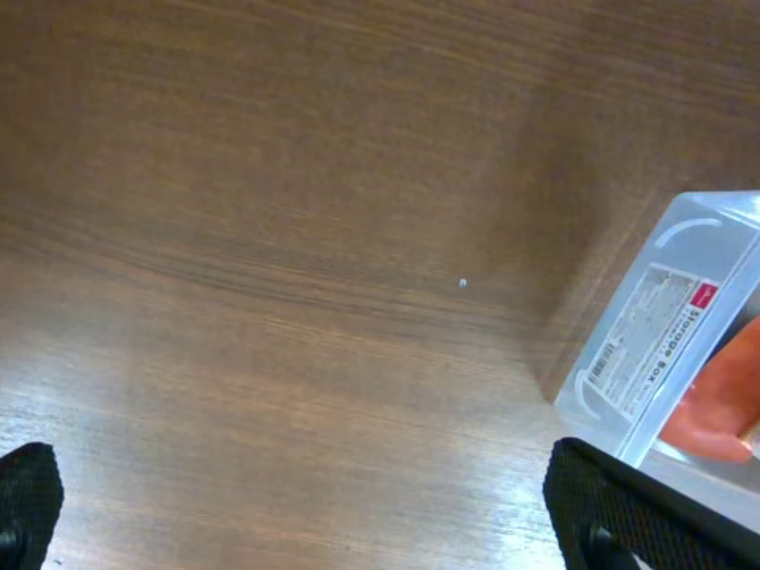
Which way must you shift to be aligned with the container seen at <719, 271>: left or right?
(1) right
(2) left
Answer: 1
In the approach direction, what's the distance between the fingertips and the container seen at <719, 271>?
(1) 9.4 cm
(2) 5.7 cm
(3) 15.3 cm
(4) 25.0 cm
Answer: 3
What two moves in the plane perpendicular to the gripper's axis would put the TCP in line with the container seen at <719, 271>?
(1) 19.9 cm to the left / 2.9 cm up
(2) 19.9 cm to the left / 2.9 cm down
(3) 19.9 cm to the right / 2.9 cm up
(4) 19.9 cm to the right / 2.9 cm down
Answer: 4
